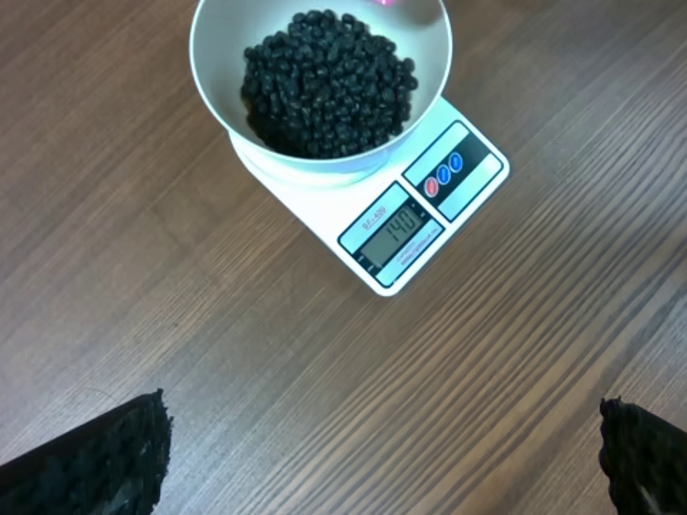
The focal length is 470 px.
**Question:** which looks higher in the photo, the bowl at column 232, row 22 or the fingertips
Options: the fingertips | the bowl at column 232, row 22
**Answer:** the bowl at column 232, row 22

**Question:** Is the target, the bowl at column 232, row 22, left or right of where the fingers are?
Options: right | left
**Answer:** left

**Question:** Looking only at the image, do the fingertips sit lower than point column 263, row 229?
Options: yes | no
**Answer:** yes

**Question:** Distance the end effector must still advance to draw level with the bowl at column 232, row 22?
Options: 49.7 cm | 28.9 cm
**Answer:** 28.9 cm

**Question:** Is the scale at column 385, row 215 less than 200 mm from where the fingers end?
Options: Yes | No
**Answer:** No

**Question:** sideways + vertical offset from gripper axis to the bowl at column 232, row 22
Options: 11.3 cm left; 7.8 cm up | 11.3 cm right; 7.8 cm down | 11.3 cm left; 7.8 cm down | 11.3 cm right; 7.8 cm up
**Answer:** 11.3 cm left; 7.8 cm up

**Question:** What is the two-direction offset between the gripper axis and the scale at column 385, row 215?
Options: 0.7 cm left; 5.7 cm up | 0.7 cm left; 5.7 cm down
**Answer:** 0.7 cm left; 5.7 cm down

